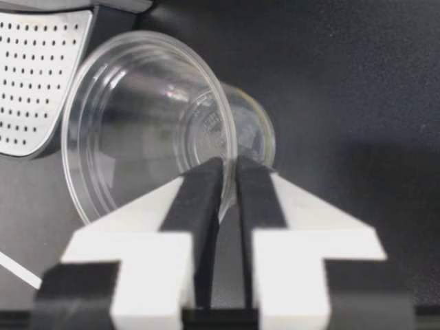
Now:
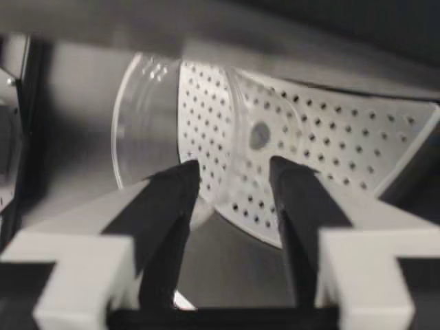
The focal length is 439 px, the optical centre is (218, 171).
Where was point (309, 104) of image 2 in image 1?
[24, 29]
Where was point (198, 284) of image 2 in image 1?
out of view
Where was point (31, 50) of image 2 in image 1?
out of view
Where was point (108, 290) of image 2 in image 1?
on the gripper
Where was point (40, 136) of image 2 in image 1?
out of view
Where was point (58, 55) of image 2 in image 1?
out of view
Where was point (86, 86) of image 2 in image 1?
out of view
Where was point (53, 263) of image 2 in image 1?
on the gripper
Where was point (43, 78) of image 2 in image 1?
out of view
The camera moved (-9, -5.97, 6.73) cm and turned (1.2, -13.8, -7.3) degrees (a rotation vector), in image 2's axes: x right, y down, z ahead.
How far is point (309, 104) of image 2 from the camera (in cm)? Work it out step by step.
In image 1: (24, 29)
Lens distortion: small
With the camera's turn undone = (24, 29) rotated by (-1.2, 13.8, 7.3) degrees = (158, 33)
Parallax in x = 158 - 309 = -151 px
Pixels from centre = 158 - 218 = -60 px
Depth = (focal length × move right - pixels from centre × move ahead) / parallax = (439 × (-9) - (-60) × 6.73) / (-151) = (-3951 - (-403.8)) / (-151) = -3547.2 / (-151) = 23.5 cm
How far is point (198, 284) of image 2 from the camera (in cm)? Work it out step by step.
In image 1: out of view, so can't triangulate
Depth ≈ 33.4 cm
